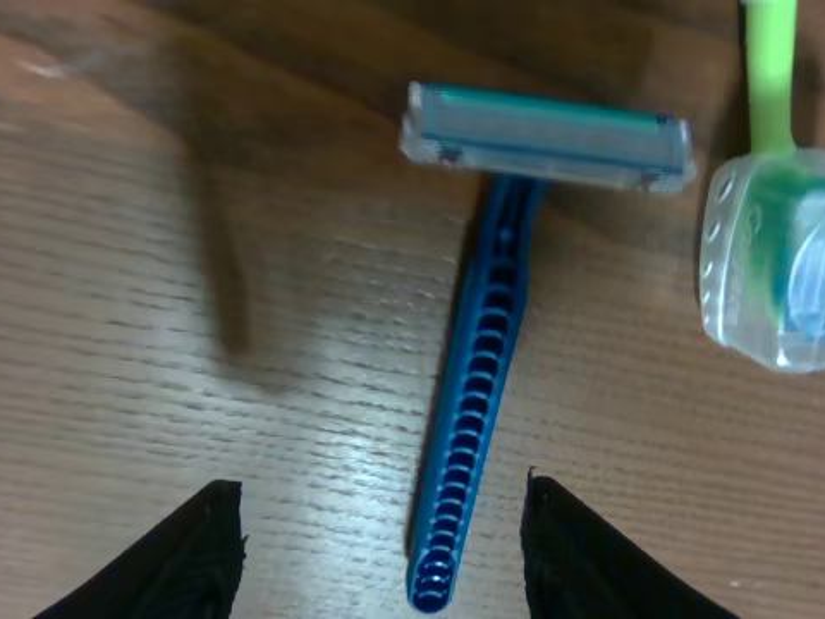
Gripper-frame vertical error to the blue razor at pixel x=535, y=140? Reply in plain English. The up/down move of the end effector in its own frame that lines it up with the blue razor at pixel x=535, y=140 is 5.9 centimetres up.
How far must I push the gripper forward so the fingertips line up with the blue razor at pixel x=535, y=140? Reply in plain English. Depth-wise, along the approach, the blue razor at pixel x=535, y=140 lies in front of the fingers by 1.4 centimetres.
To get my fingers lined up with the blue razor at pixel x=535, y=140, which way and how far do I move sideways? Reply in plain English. The off-center distance of the blue razor at pixel x=535, y=140 from the gripper centerline is 2.5 centimetres right.
